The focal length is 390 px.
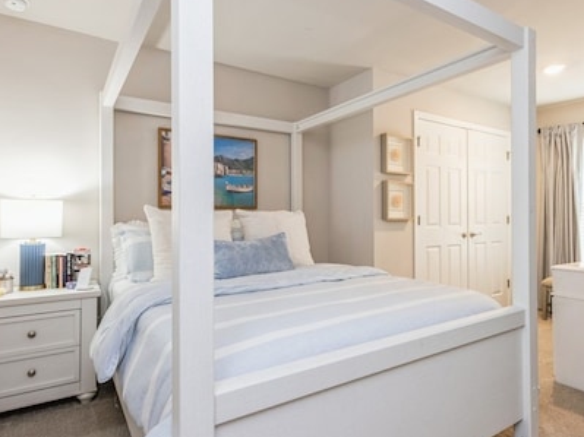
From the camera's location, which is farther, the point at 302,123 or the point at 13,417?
the point at 302,123

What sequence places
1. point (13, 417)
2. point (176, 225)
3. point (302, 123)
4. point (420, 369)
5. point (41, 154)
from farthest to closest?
point (302, 123)
point (41, 154)
point (13, 417)
point (420, 369)
point (176, 225)

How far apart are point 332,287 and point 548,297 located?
3.60 m

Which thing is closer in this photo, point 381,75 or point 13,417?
point 13,417

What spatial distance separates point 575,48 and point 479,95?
1.34 m

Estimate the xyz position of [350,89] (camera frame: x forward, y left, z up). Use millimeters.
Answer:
(3802, -583, 1259)

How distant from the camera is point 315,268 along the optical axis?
278 centimetres

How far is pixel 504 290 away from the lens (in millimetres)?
4436

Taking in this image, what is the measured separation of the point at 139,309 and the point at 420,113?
3.19 meters

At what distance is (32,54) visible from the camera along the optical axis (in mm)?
2769

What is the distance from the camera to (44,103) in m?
2.80

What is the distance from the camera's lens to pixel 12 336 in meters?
2.31

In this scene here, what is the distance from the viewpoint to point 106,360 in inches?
66.9

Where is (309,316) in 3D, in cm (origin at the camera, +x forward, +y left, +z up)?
(149, -7, -37)

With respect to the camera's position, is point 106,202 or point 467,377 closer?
point 467,377

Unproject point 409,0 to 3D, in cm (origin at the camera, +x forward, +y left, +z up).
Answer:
(141, -43, 80)

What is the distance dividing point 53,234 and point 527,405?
9.28ft

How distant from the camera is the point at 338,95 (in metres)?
3.97

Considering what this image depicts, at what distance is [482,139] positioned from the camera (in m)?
4.35

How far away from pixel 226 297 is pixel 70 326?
118 centimetres

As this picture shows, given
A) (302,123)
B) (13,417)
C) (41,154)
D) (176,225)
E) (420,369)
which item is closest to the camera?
(176,225)

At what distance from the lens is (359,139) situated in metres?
3.66

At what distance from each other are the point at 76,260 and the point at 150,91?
1421mm
